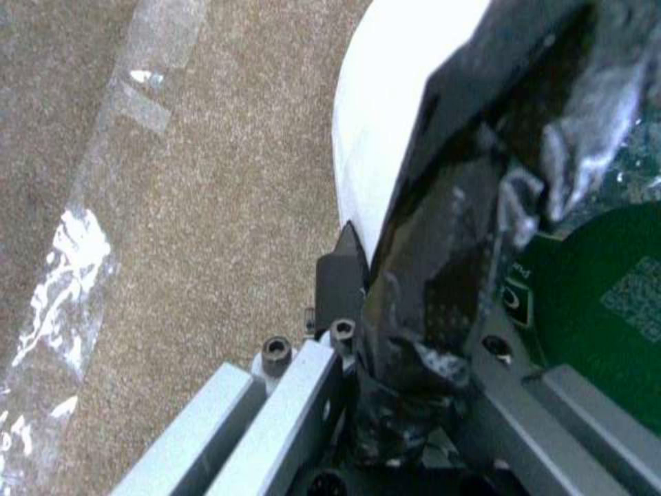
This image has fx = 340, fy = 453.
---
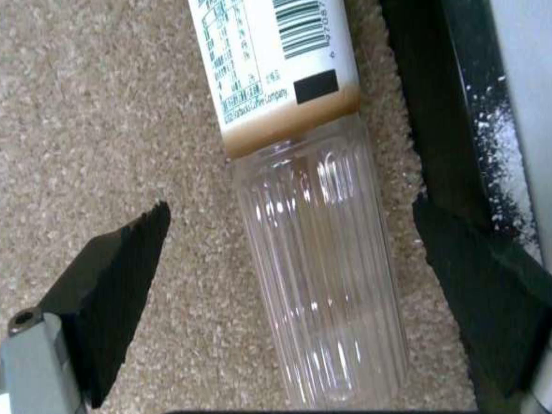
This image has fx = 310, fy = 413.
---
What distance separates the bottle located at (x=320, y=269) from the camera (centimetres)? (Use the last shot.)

Estimated at 11.1 centimetres.

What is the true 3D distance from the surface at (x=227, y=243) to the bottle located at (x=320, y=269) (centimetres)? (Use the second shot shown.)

~6.2 centimetres

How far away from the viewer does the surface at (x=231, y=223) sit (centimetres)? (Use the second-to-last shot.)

Maybe 30.0 centimetres.

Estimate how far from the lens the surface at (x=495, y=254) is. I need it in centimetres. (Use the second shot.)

The surface at (x=495, y=254) sits about 8.4 centimetres away.

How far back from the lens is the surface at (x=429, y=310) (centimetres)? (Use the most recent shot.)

15.6 centimetres or so.

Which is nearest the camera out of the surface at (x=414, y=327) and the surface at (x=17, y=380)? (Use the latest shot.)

The surface at (x=17, y=380).

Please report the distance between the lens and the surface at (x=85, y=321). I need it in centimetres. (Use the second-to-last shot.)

About 26.8 centimetres from the camera.

